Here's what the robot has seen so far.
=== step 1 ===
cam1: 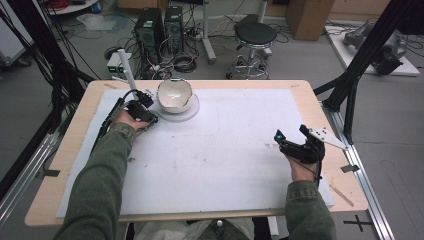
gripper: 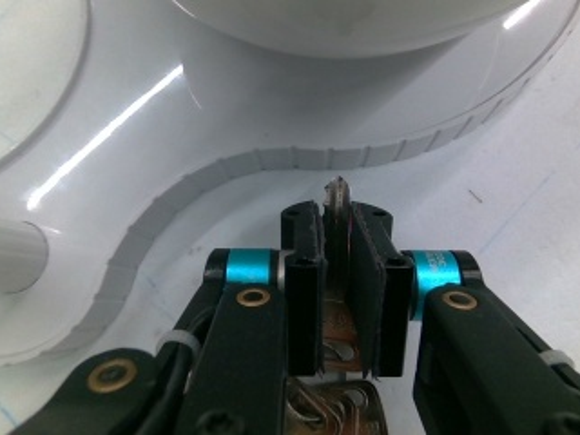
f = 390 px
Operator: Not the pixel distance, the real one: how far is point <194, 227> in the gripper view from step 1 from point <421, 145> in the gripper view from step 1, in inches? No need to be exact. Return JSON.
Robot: {"result_in": 3}
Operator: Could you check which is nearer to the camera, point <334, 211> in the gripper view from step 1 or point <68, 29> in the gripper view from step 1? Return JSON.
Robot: {"result": "point <334, 211> in the gripper view from step 1"}
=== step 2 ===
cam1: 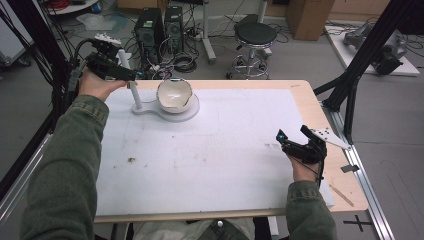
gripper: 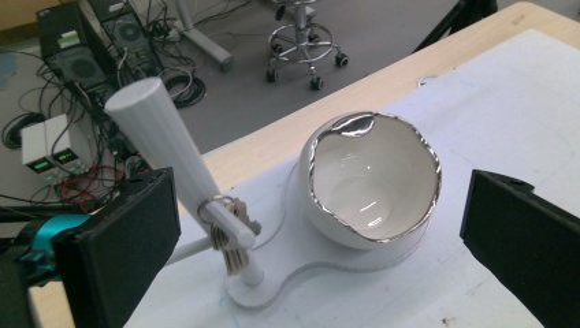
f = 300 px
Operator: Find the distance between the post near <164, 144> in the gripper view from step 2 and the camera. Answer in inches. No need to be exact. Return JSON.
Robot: {"result_in": 4}
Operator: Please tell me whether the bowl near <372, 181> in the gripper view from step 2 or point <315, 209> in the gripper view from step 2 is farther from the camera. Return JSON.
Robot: {"result": "bowl near <372, 181> in the gripper view from step 2"}
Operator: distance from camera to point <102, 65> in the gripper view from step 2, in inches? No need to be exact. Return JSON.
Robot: {"result_in": 49}
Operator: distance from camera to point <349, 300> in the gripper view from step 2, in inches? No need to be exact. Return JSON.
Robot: {"result_in": 12}
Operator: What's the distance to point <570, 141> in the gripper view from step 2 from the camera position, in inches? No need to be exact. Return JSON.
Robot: {"result_in": 15}
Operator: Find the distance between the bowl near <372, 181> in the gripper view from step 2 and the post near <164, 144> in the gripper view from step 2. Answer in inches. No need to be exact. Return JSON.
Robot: {"result_in": 11}
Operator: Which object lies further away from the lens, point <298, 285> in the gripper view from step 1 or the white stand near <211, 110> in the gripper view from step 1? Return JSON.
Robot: {"result": "white stand near <211, 110> in the gripper view from step 1"}
